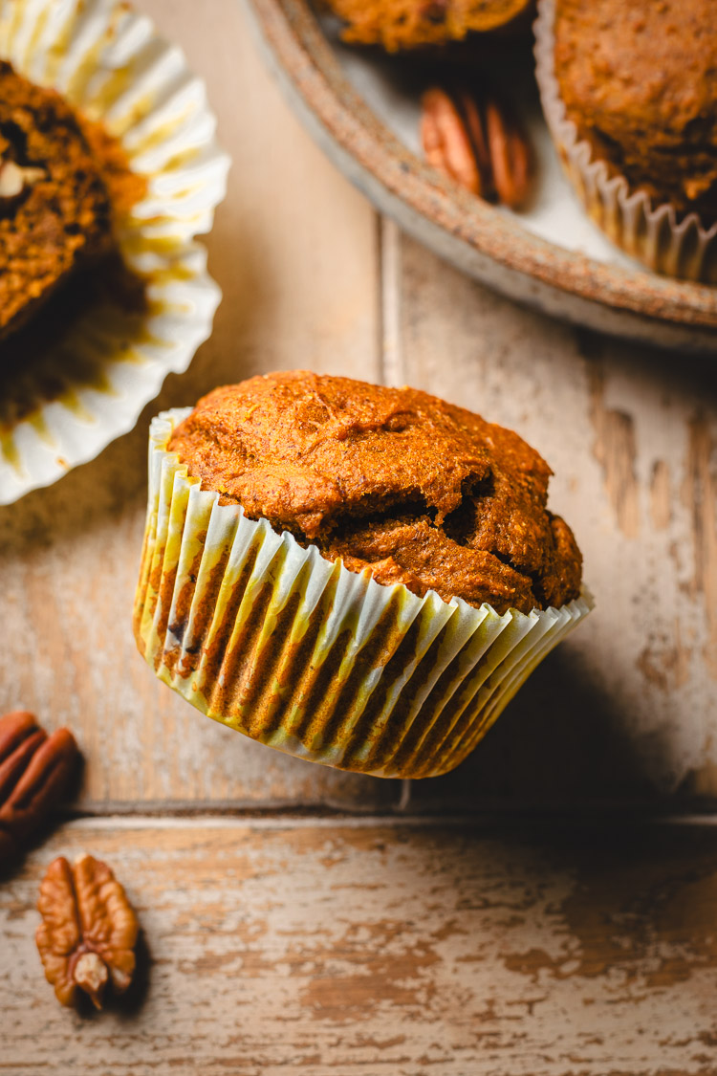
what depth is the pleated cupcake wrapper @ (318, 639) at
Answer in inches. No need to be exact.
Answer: about 8in
